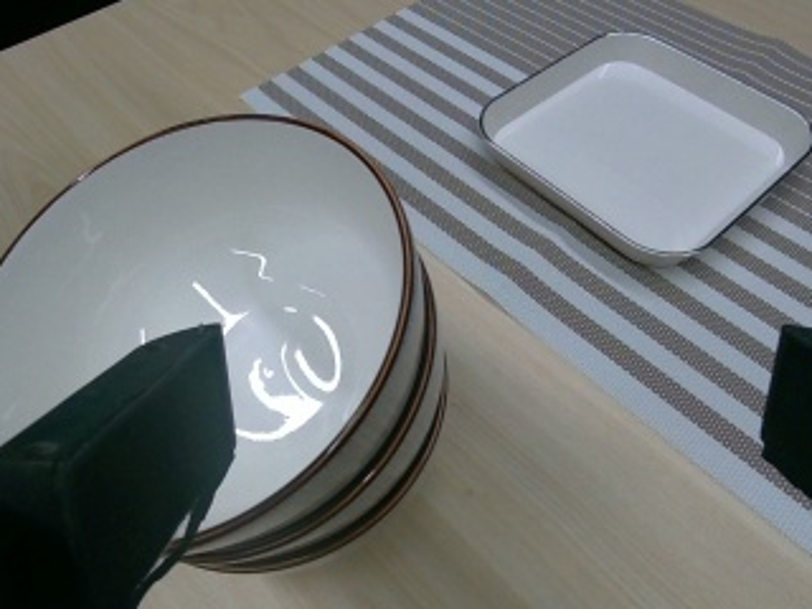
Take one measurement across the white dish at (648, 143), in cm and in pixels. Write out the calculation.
Actual size ≈ 14.8 cm
Edge pixels: (549, 66), (746, 209)
Size in pixels = √((746 − 549)² + (209 − 66)²) = 243 px
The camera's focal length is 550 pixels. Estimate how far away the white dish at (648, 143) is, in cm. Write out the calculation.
Depth = focal length × actual size / size in pixels = 550 × 14.8 / 243 = 33.5 cm
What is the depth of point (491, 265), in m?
0.285
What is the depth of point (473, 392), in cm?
24.7
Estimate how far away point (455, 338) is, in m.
0.262
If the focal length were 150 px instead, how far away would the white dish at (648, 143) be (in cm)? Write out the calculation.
Depth = focal length × actual size / size in pixels = 150 × 14.8 / 243 = 9.1 cm
